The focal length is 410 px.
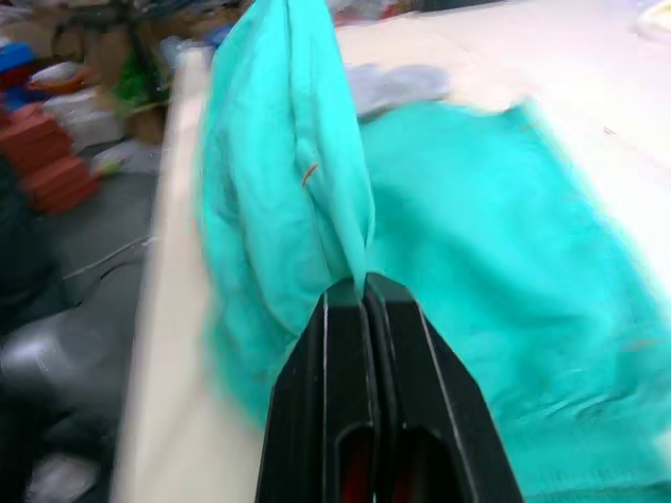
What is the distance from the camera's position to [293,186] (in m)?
0.128

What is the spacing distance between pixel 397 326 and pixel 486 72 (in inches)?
18.92

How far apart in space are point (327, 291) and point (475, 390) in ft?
0.110

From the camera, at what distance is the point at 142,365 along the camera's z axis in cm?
22.4

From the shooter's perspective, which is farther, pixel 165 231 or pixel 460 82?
pixel 460 82

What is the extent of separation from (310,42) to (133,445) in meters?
0.194

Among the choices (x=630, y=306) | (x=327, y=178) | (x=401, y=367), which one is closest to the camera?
(x=401, y=367)

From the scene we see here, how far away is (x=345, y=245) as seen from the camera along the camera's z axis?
9.7cm

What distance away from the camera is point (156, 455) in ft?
0.616

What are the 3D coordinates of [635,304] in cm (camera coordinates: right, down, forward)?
(14.6, 2.7, 19.6)

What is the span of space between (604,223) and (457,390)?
0.808 ft

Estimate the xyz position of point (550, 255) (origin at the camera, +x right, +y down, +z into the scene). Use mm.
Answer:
(112, 3, 211)

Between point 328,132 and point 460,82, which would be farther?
point 460,82

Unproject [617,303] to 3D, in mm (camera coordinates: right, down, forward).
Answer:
(135, 26, 195)

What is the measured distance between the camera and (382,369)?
0.211ft

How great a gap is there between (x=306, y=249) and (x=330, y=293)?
3.6 cm

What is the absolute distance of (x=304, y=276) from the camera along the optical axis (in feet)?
0.376

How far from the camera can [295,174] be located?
13.0 cm

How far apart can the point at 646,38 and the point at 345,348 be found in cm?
65.6

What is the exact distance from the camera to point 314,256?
4.52 inches

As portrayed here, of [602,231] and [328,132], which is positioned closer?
[328,132]

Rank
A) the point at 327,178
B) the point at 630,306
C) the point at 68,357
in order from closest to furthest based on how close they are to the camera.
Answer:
the point at 327,178, the point at 630,306, the point at 68,357

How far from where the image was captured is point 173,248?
298 millimetres
